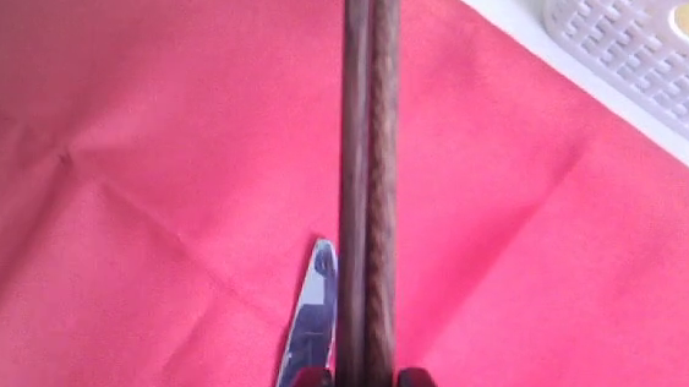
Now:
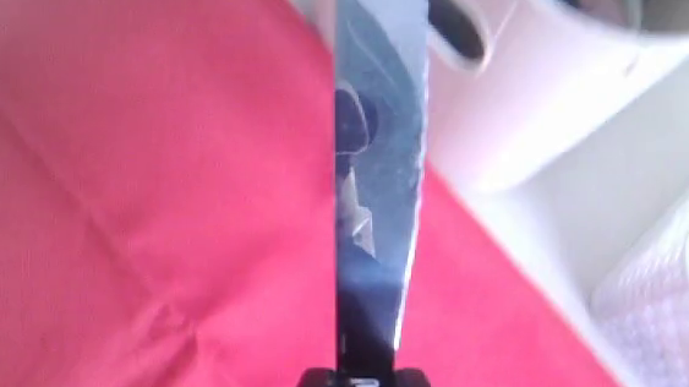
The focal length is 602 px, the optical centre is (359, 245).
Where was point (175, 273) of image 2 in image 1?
[28, 86]
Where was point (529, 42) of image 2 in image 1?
out of view
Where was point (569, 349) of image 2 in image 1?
[520, 67]
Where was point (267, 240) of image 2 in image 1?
[127, 22]
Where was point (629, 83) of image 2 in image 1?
out of view
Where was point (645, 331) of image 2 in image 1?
[605, 10]
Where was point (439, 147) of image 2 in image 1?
out of view
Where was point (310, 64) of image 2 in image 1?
out of view
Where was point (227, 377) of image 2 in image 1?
[120, 191]
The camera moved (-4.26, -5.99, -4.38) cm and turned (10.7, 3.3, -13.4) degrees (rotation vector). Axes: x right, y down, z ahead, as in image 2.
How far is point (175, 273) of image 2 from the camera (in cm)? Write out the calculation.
Same point in image 1: (28, 86)
Lens distortion: small
With the camera's turn undone = (28, 86) rotated by (-10.7, -3.3, 13.4) degrees = (30, 123)
Disparity in y = 123 − 273 = -150 px
Pixels from centre = 123 − 245 = -122 px
Depth = (focal length × move down − pixels from centre × move ahead) ÷ disparity = (602 × (-5.99) − (-122) × (-4.38)) ÷ (-150) = (-3605.98 − 534.36) ÷ (-150) = -4140.34 ÷ (-150) = 27.6 cm
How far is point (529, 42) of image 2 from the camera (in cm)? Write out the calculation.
Same point in image 1: out of view, so can't triangulate
Depth ≈ 18.8 cm
